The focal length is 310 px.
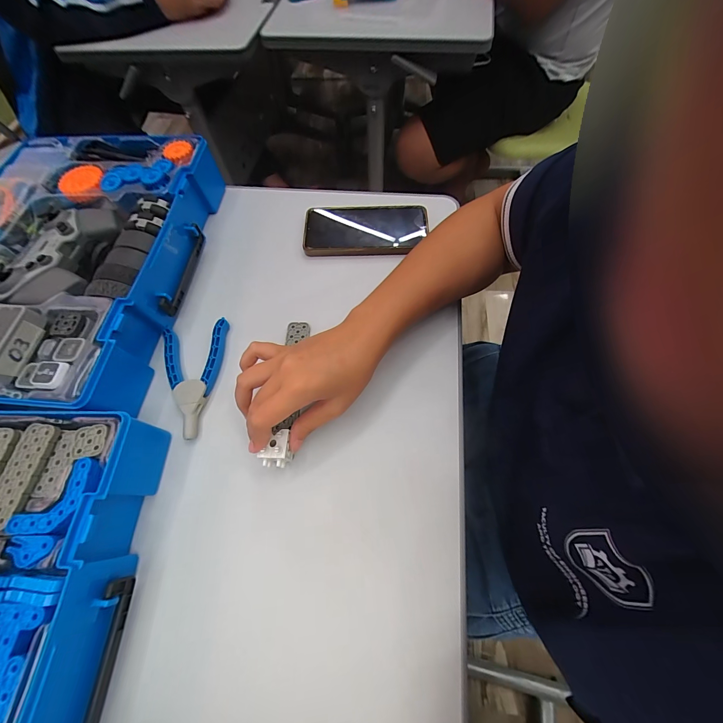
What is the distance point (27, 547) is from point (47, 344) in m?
0.170

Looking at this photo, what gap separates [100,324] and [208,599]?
0.261 m

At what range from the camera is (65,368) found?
26.9cm

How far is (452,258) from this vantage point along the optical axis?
0.984 ft

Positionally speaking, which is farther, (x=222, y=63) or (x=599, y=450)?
(x=222, y=63)

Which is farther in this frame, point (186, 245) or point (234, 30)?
point (234, 30)

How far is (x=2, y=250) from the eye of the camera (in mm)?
341

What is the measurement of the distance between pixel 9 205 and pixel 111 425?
1.024 feet

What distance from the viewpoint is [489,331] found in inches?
40.11

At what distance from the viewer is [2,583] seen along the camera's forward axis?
8.04 inches

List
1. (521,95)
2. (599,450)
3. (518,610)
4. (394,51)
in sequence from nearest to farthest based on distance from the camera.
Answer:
(599,450) → (518,610) → (394,51) → (521,95)

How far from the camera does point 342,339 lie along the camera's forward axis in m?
0.273

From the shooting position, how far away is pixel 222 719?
22.8 centimetres

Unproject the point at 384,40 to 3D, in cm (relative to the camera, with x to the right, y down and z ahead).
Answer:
(4.3, -60.2, 58.0)

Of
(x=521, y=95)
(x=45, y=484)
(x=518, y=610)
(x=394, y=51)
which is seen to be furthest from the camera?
(x=521, y=95)

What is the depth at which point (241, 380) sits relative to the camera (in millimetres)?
262

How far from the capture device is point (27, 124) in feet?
2.877

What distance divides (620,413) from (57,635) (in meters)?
0.374

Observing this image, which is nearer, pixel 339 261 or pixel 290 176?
pixel 339 261

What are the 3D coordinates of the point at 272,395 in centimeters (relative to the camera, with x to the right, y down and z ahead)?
(-7.0, 2.7, 24.3)

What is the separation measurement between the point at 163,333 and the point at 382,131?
83.4 centimetres

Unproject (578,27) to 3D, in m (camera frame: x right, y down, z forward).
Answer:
(0.437, -0.671, 0.621)

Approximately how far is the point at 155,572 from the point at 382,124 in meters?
1.027
